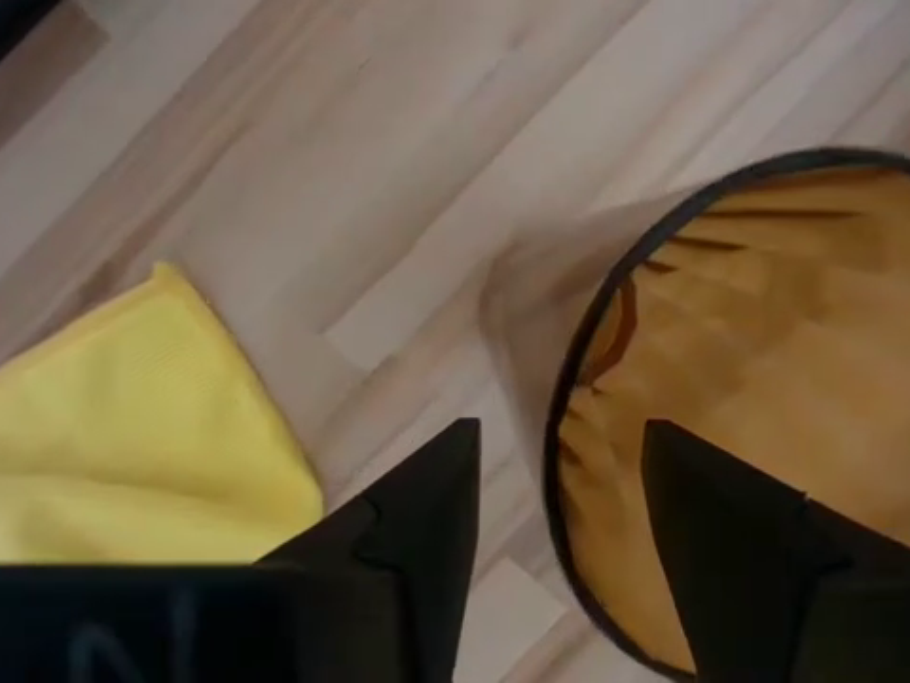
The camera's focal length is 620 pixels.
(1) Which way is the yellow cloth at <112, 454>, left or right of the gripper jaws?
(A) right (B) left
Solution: (B) left
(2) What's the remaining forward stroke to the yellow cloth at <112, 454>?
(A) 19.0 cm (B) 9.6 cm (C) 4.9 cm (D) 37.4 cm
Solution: (B) 9.6 cm
